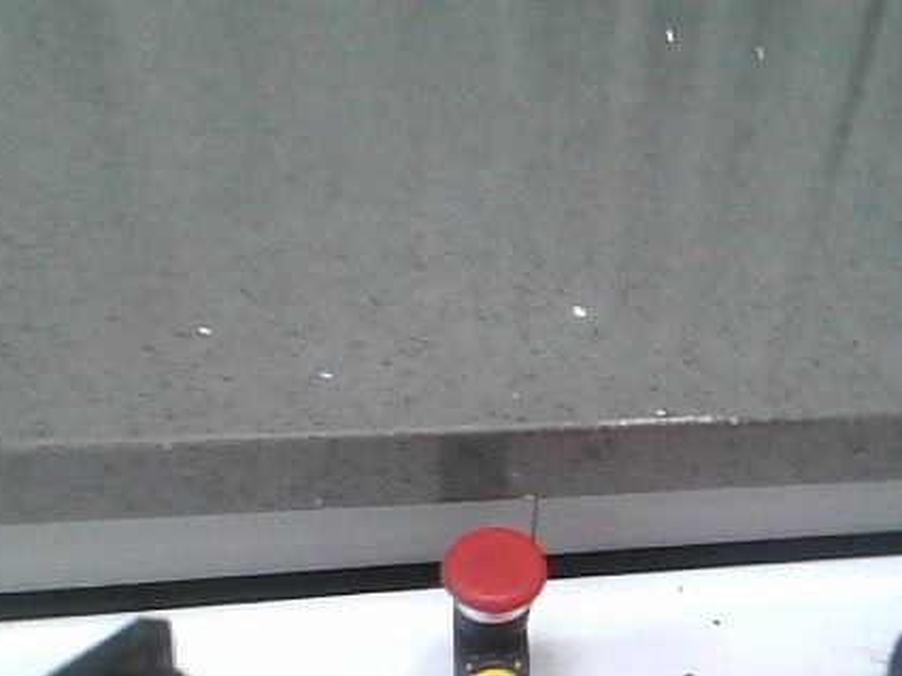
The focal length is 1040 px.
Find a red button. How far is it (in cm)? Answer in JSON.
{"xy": [492, 564], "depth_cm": 37.8}
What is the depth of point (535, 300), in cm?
47.8
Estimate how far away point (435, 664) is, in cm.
43.6
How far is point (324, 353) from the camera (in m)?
0.44
